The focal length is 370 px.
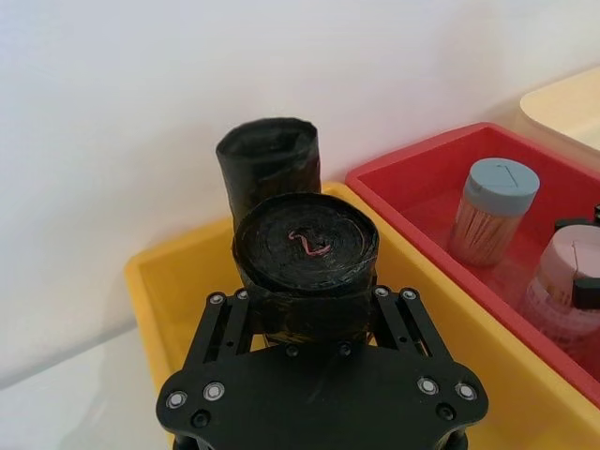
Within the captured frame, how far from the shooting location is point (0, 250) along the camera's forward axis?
22.0 cm

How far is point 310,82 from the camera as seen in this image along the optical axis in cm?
27.1

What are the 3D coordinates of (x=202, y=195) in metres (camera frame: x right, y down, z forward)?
(-0.072, -0.018, 0.271)

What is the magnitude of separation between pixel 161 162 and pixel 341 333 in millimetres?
173

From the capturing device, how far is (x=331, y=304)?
12.0 cm

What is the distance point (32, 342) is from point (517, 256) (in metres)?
0.398

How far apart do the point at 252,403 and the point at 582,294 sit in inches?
8.07

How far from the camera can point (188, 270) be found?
27.3 centimetres

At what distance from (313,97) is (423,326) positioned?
0.654ft

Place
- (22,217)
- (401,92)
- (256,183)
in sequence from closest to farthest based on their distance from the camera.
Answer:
(256,183)
(22,217)
(401,92)

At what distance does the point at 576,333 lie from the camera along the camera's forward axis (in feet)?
0.763

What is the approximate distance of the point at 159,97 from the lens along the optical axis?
22.1cm

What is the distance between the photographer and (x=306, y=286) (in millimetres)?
113

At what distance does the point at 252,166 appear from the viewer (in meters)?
0.159

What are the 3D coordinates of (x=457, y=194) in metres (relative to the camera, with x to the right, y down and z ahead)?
(0.164, -0.026, 0.385)

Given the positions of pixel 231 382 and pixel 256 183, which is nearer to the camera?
pixel 231 382

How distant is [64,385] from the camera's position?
0.267 m

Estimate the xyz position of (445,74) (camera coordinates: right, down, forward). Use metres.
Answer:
(0.130, -0.131, 0.331)

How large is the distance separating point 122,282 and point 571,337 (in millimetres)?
314

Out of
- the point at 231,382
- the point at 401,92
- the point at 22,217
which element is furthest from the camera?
the point at 401,92

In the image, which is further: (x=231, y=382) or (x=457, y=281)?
(x=457, y=281)

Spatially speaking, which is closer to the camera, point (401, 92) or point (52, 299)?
point (52, 299)

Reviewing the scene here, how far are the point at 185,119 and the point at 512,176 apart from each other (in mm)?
238
